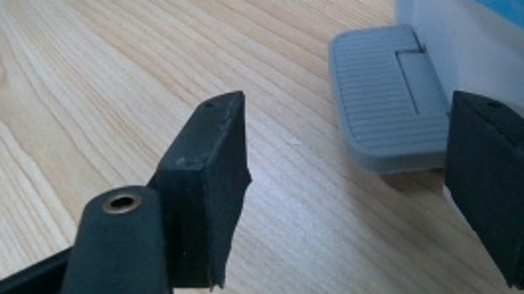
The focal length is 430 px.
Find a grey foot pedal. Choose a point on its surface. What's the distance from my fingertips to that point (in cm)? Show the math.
Where the fingertips would meet: at (343, 125), depth ~ 11.2 cm
Grey foot pedal: at (392, 107), depth ~ 15.7 cm
Ahead = object depth - fingertip depth = 15.7 - 11.2 = 4.5 cm
Right of the fingertips ~ 2.1 cm
Down from the fingertips ~ -0.4 cm
Total distance = sqrt(ahead**2 + right**2 + down**2) = sqrt(4.5**2 + 2.1**2 + (-0.4)**2) = 5.0 cm
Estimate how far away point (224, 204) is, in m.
0.08
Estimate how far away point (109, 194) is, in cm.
6.8
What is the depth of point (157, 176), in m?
0.07
